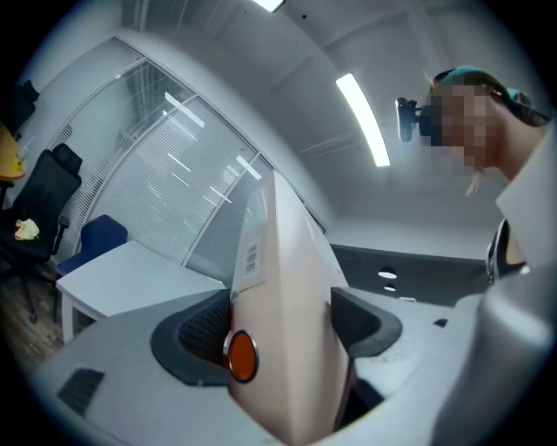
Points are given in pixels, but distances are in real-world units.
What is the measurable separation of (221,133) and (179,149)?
51.8 cm

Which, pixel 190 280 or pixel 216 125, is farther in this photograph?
pixel 216 125

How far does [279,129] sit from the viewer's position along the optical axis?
1.799 meters

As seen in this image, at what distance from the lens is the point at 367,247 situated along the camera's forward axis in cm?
201.1

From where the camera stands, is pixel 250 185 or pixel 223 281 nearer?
pixel 223 281

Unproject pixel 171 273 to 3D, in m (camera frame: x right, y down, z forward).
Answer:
(-0.828, 0.396, 0.809)

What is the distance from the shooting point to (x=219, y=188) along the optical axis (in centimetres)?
134.3

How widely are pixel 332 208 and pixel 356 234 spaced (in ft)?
2.565

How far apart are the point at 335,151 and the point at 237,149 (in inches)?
75.26

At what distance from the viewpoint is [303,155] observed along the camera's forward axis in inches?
84.69

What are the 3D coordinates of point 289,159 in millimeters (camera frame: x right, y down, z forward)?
(170, -992, 1951)

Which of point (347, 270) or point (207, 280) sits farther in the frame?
point (347, 270)

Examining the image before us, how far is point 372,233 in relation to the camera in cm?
210.7

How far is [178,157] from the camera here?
1044 millimetres

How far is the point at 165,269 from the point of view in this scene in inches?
32.02

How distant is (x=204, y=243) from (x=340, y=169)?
9.437 ft

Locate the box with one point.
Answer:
(291, 306)

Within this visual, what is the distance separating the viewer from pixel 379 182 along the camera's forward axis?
2381mm
